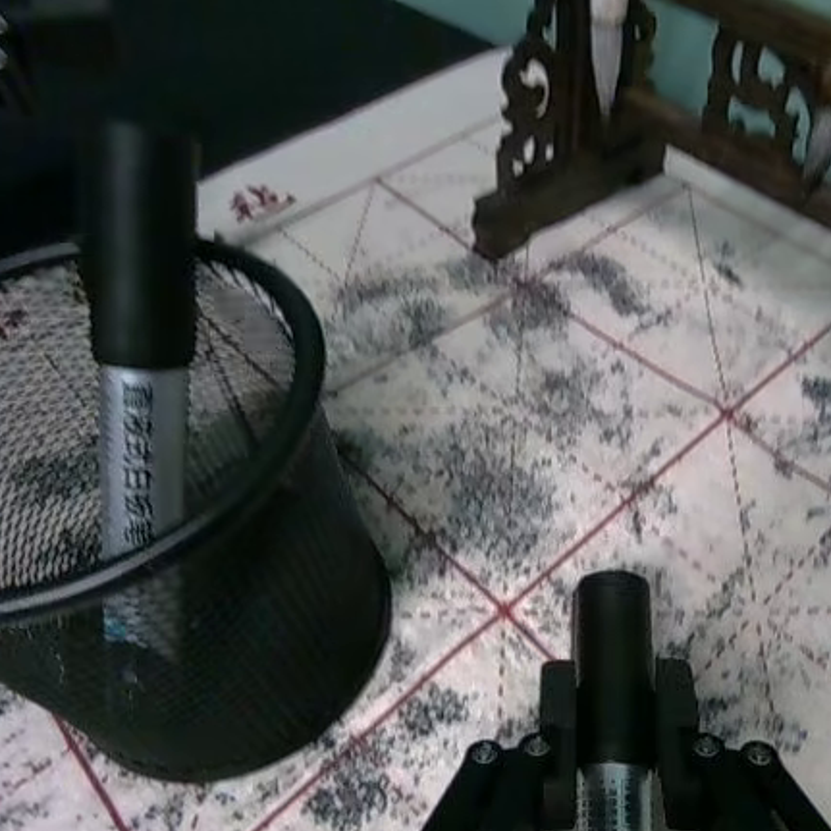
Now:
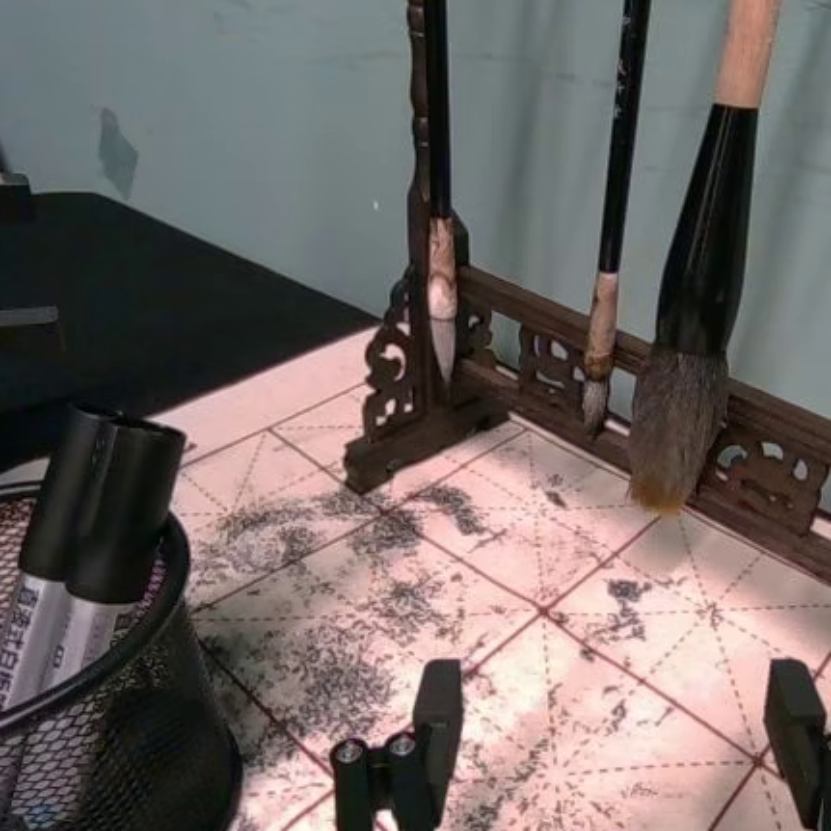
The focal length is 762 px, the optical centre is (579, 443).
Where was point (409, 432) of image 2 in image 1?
[549, 185]
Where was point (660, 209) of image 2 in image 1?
out of view
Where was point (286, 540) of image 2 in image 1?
[411, 317]
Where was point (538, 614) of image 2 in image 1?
[721, 416]
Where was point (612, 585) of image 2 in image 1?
[806, 384]
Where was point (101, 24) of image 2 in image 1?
out of view
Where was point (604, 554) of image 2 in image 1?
[795, 345]
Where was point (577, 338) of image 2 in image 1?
[806, 45]
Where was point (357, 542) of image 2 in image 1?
[495, 321]
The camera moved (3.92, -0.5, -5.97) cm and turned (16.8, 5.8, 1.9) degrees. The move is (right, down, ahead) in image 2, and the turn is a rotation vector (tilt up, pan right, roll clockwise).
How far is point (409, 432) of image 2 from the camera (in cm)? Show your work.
In image 1: (549, 185)
Lens distortion: small
With the camera's turn undone = (549, 185) rotated by (-16.8, -5.8, -1.9) degrees = (470, 419)
Parallax in x = 470 - 409 = 61 px
Pixels from centre = 470 - 579 = -109 px
Depth = (focal length * move right - pixels from centre * move ahead) / parallax = (762 * 3.92 - (-109) * (-5.97)) / 61 = (2987.04 - 650.73) / 61 = 2336.31 / 61 = 38.3 cm
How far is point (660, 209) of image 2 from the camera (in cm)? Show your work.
In image 1: out of view, so can't triangulate
Estimated depth ≈ 37.9 cm
